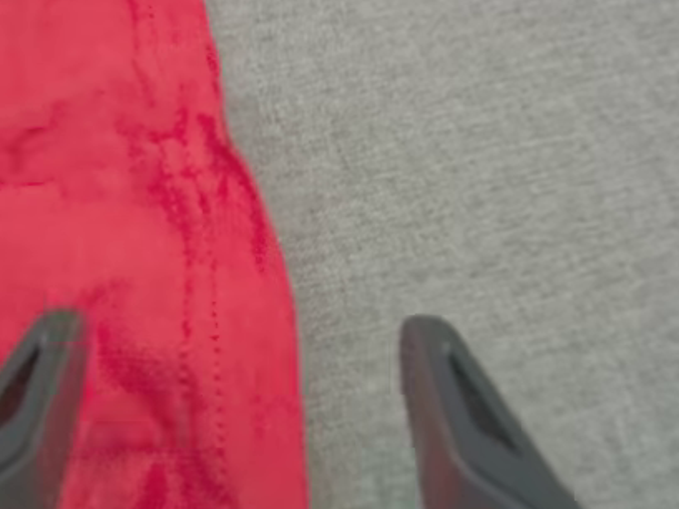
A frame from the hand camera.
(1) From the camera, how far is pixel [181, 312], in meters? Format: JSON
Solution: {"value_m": 0.133}
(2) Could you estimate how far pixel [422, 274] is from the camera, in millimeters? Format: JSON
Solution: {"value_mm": 148}
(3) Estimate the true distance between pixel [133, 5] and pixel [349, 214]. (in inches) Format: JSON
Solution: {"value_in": 2.9}
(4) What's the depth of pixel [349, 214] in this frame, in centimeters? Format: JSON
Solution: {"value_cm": 15.5}
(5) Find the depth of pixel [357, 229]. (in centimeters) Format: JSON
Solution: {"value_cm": 15.3}
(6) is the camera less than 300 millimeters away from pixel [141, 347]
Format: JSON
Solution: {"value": true}
